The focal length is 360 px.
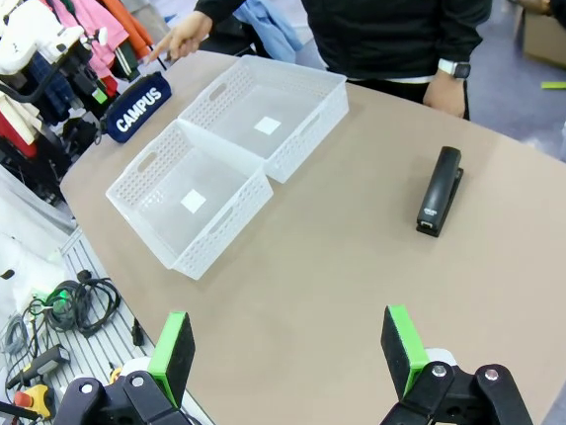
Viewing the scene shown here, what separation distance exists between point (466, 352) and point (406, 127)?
0.373 m

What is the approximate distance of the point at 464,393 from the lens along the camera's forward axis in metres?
0.091

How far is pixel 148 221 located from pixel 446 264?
0.539m

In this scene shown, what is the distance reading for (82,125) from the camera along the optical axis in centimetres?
322.4

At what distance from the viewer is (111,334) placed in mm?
739

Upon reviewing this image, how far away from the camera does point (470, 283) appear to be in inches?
15.88

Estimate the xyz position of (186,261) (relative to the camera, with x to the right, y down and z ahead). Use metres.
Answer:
(-0.142, 0.072, 0.512)

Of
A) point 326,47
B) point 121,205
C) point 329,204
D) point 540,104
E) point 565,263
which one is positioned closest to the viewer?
point 565,263

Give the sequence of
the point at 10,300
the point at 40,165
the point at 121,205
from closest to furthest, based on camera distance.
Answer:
the point at 121,205
the point at 10,300
the point at 40,165

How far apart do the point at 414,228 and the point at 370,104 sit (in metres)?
0.272

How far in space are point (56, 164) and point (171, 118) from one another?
2.484 meters

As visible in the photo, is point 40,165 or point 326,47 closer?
point 326,47

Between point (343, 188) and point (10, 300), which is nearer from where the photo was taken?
point (343, 188)

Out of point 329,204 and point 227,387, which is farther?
point 329,204

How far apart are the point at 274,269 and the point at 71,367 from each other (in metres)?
0.628

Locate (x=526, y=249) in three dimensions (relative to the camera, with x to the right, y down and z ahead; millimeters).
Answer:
(319, 48, 392)

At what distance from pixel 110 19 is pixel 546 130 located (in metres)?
2.344

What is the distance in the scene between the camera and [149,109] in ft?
2.978

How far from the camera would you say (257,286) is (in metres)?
0.515

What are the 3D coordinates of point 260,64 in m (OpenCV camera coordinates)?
(-0.049, -0.316, 0.724)

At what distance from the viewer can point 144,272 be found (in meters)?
0.615

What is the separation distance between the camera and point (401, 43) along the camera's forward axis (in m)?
0.625

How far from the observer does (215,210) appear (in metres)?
0.626
